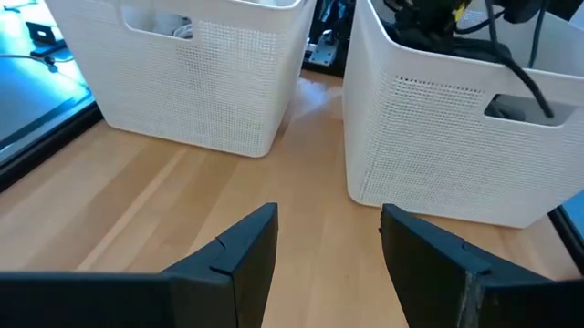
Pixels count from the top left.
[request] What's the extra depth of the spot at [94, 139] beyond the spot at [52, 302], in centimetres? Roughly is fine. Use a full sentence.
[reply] The extra depth of the spot at [94, 139] over the spot at [52, 302] is 39 cm.
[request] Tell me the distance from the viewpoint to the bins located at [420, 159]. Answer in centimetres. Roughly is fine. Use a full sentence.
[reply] The bins located at [420, 159] lies at roughly 33 cm from the camera.
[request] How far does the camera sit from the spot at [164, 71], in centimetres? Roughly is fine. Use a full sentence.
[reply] The depth of the spot at [164, 71] is 36 cm.
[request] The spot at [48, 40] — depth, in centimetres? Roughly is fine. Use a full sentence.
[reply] The distance between the lens and the spot at [48, 40] is 244 cm.
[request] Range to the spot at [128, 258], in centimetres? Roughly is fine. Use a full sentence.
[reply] Measured from the camera, the spot at [128, 258] is 30 cm away.
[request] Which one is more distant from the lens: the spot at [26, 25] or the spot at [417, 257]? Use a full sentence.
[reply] In terms of distance to the camera, between the spot at [26, 25] and the spot at [417, 257] the larger belongs to the spot at [26, 25].
